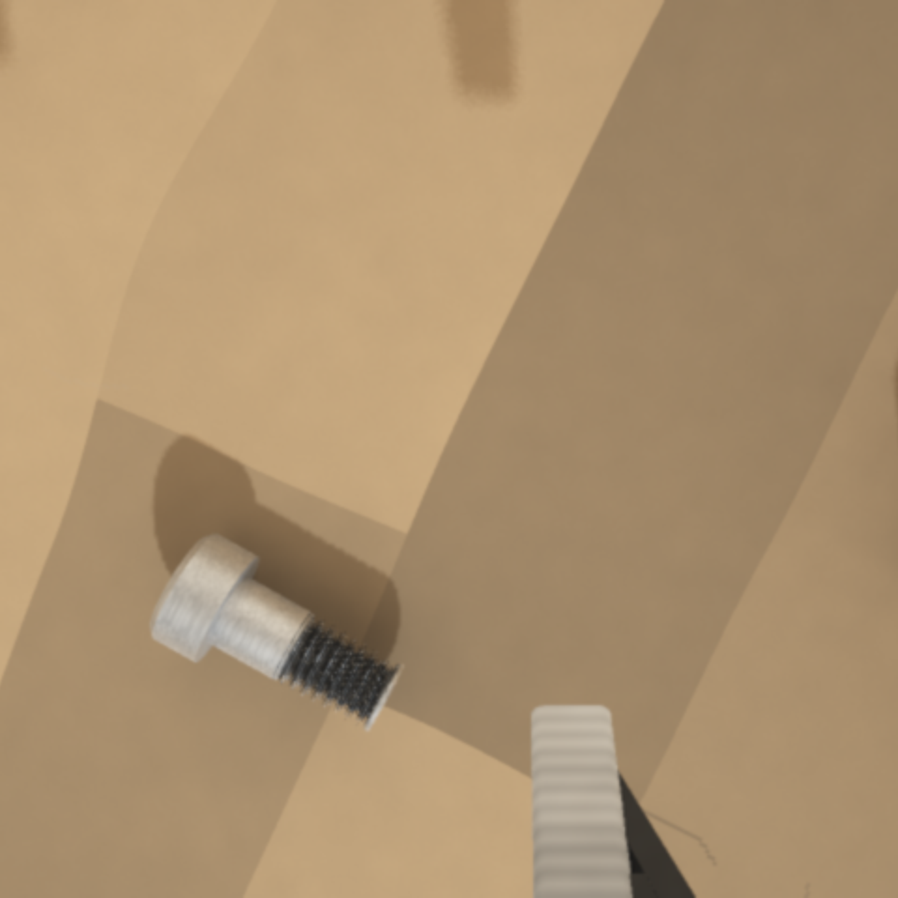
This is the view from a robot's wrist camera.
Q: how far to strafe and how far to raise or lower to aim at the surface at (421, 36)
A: 1.4 cm right, then 6.5 cm up
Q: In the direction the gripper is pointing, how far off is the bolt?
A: 5.6 cm
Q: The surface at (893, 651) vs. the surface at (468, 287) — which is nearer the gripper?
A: the surface at (468, 287)
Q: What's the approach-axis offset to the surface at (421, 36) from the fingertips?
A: 8.2 cm
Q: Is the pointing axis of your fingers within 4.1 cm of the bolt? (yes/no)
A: yes
